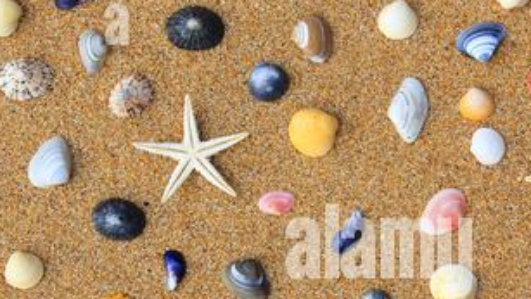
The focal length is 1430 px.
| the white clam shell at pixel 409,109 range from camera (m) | 0.809 |
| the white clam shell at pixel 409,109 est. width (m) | 0.022 |
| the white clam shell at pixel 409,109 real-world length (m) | 0.036 |
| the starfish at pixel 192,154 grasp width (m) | 0.060 |
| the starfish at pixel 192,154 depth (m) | 0.806 |
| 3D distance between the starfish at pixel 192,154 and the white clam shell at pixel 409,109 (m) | 0.124 |
